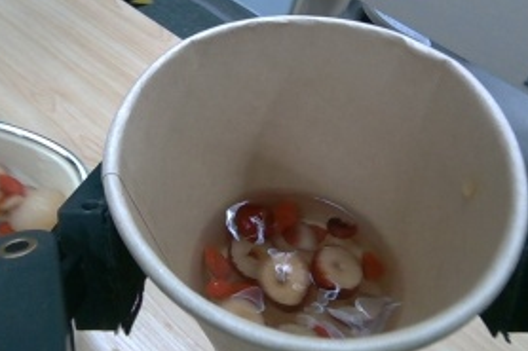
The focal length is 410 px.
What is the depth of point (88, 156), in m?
0.353
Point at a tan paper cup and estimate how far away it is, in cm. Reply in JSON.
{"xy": [308, 105], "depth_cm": 12.7}
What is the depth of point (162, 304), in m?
0.283
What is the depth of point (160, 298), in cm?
28.5
